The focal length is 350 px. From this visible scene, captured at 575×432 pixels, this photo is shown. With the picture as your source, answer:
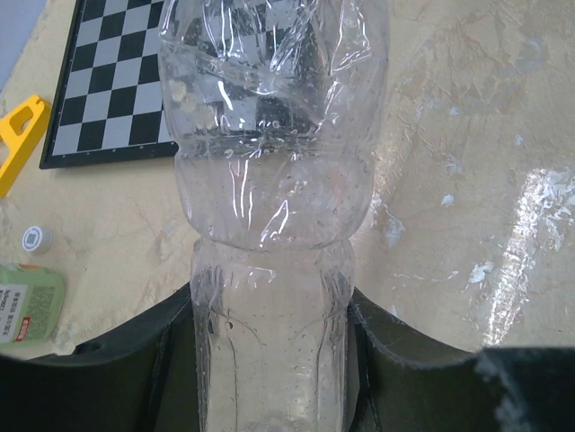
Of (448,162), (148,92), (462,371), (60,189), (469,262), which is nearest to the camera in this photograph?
(462,371)

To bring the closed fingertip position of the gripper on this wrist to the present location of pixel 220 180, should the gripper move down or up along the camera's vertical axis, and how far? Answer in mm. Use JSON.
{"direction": "up", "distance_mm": 33}

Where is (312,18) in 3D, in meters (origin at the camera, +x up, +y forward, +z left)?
(0.047, 0.082, -0.004)

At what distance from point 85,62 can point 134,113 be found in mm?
117

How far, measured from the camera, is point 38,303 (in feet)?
1.10

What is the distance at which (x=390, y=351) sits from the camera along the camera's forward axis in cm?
6.8

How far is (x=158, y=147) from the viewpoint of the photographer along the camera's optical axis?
34.7 centimetres

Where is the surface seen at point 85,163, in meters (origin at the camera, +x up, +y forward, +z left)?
(0.059, 0.373, 0.223)

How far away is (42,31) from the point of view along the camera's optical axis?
48.9 centimetres

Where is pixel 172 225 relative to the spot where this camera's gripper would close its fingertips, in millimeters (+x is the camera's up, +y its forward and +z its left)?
(18, 197, 111)

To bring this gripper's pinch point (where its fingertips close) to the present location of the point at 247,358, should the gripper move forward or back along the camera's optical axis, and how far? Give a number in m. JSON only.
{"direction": "back", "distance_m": 0.062}

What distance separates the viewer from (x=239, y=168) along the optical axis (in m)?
0.08

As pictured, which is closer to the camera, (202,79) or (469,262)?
(202,79)

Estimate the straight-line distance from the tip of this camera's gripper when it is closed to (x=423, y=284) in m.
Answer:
0.16

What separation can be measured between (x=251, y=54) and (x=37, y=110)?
471mm

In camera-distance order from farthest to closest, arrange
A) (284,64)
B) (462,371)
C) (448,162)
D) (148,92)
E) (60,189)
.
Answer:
(60,189) > (148,92) > (448,162) > (284,64) > (462,371)

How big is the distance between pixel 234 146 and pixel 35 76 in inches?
21.35

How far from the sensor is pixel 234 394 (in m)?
0.09

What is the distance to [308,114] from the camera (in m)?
0.08

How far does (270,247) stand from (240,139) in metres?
0.03

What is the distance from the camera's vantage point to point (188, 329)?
0.312 feet

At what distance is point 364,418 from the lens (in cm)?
7.4

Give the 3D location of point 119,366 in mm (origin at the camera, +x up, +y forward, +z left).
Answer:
(-25, 58, 29)

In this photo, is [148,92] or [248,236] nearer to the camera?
[248,236]

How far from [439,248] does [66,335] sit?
14.42 inches

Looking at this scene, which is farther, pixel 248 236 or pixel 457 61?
pixel 457 61

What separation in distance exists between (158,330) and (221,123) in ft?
0.17
